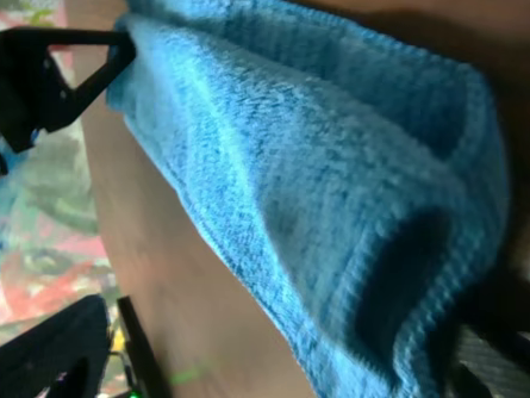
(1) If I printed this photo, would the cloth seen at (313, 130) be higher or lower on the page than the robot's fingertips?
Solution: higher
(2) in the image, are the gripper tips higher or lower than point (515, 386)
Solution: higher
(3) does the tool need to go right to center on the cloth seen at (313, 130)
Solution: yes
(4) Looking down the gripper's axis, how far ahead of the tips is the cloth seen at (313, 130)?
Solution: 1.4 centimeters
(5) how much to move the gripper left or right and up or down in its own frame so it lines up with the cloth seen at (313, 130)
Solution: right by 1.1 centimeters and up by 4.5 centimeters
